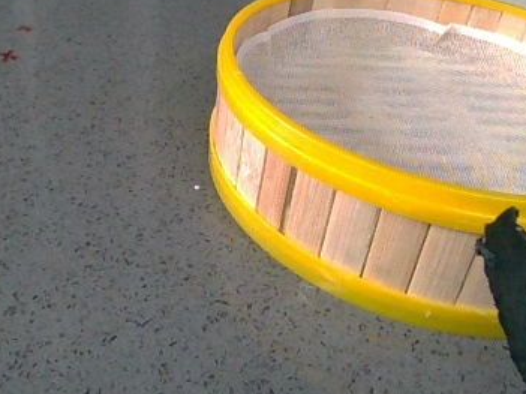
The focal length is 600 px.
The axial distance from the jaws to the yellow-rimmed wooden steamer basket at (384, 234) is 9.2 cm.
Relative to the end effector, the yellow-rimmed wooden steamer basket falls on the right.
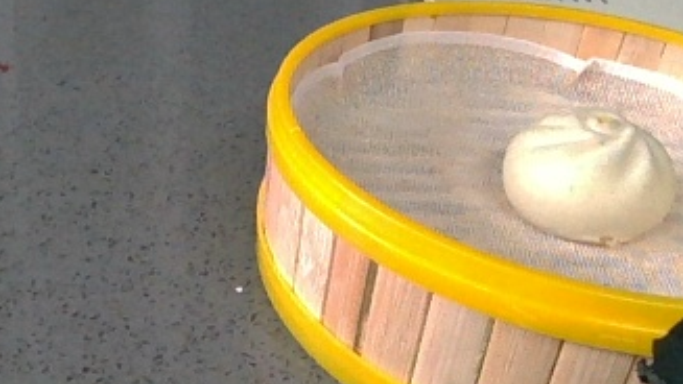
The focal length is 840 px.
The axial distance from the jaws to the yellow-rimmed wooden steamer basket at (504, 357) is 9.0 cm.
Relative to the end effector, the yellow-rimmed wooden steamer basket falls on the right.
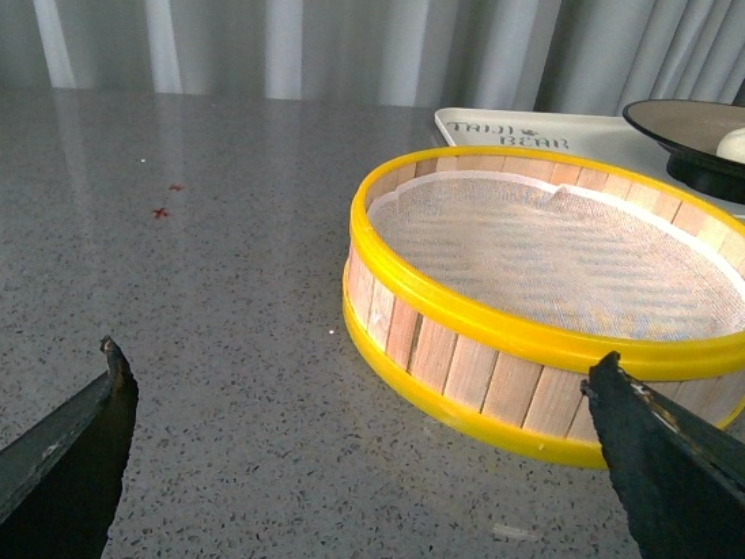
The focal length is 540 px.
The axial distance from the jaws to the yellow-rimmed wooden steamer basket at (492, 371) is 9.5 cm.
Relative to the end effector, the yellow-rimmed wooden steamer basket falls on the right.
